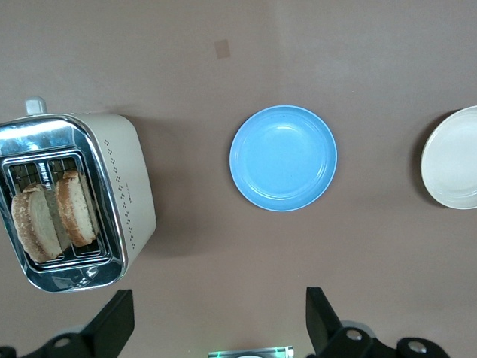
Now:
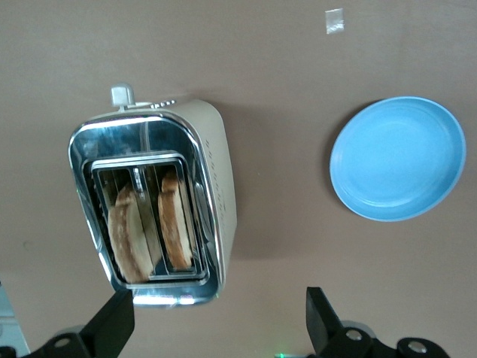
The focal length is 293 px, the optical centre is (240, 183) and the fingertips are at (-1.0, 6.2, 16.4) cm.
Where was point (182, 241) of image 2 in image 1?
[80, 219]
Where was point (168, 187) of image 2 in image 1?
[68, 176]
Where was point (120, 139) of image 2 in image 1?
[26, 138]
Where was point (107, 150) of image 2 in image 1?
[15, 147]
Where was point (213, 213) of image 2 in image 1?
[110, 199]
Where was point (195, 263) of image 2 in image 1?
[100, 246]
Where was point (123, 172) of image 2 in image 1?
[32, 168]
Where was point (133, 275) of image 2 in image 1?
[36, 252]
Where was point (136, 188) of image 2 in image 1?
[43, 179]
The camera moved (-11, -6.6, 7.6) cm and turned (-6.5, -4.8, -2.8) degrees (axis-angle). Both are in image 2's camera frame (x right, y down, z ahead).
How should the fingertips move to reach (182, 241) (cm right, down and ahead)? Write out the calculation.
Same point in image 1: (80, 219)
Lens distortion: small
With the camera's turn undone = (80, 219) rotated by (6.5, 4.8, 2.8) degrees = (111, 178)
Shift in x = 111 − 182 = -71 px
Pixels from centre = 111 − 240 = -129 px
Depth = (focal length × move right − pixels from centre × move ahead) / shift = (293 × (-11) − (-129) × 7.6) / (-71) = (-3223 − (-980.4)) / (-71) = -2242.6 / (-71) = 31.6 cm
Right of the camera = (x − centre x) × depth / focal length = (182 − 240) × 31.6 / 293 = -6.3 cm
Down from the camera = (y − centre y) × depth / focal length = (241 − 183) × 31.6 / 293 = 6.3 cm
Offset = (right, down, depth) − fingertips = (-6.3, 6.3, 31.6) − (-1.0, 6.2, 16.4) = (-5.3, 0.1, 15.2) cm
If I closed now, would that point be between the fingertips? no
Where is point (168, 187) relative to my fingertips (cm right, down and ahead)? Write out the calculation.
Same point in image 1: (68, 176)
Lens distortion: small
With the camera's turn undone = (68, 176) rotated by (6.5, 4.8, 2.8) degrees = (99, 136)
Shift in x = 99 − 168 = -69 px
Pixels from centre = 99 − 240 = -141 px
Depth = (focal length × move right − pixels from centre × move ahead) / shift = (293 × (-11) − (-141) × 7.6) / (-69) = (-3223 − (-1071.6)) / (-69) = -2151.4 / (-69) = 31.2 cm
Right of the camera = (x − centre x) × depth / focal length = (168 − 240) × 31.2 / 293 = -7.7 cm
Down from the camera = (y − centre y) × depth / focal length = (187 − 183) × 31.2 / 293 = 0.4 cm
Offset = (right, down, depth) − fingertips = (-7.7, 0.4, 31.2) − (-1.0, 6.2, 16.4) = (-6.7, -5.8, 14.8) cm
If I closed now, would that point be between the fingertips? no
